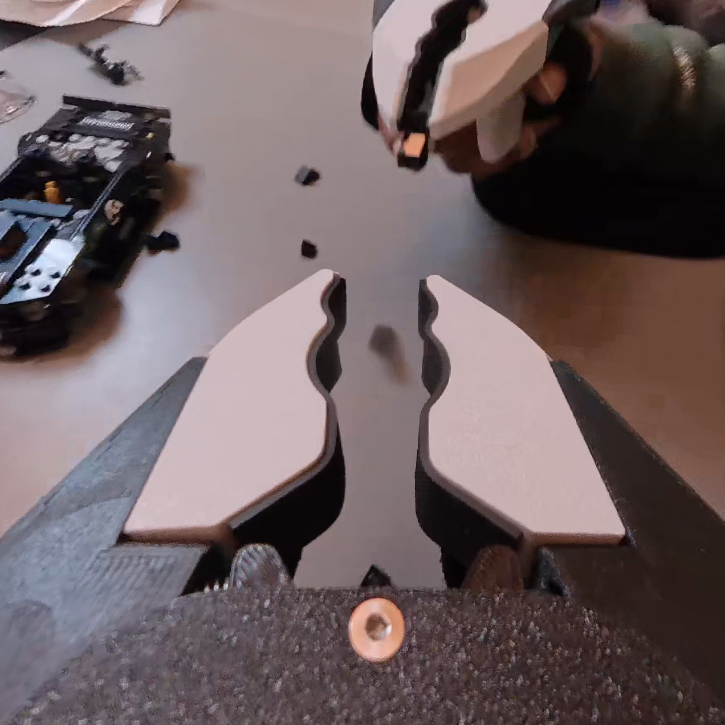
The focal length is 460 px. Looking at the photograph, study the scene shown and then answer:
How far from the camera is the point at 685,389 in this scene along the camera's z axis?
0.227 meters

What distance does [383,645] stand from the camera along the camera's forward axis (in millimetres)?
56

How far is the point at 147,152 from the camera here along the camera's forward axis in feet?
0.835

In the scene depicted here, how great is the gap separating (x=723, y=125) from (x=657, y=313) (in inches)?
5.29

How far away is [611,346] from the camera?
0.784 ft

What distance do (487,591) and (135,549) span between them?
0.045 metres

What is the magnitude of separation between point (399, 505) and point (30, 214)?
0.218 m

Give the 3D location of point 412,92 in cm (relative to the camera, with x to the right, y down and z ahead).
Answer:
(1.7, -9.2, 14.5)

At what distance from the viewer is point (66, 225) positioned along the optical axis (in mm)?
218

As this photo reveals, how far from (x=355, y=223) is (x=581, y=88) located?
14.0cm

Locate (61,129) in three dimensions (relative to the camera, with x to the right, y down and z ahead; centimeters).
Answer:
(-17.2, -13.5, 26.0)

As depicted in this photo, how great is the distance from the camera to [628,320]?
0.250 m

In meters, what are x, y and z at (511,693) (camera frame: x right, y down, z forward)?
(0.015, 0.032, 0.048)

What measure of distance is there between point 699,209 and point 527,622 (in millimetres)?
337

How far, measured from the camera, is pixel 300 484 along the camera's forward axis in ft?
0.234

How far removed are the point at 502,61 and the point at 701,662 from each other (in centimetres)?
15.7

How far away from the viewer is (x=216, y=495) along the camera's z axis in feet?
0.230

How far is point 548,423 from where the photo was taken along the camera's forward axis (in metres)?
0.080
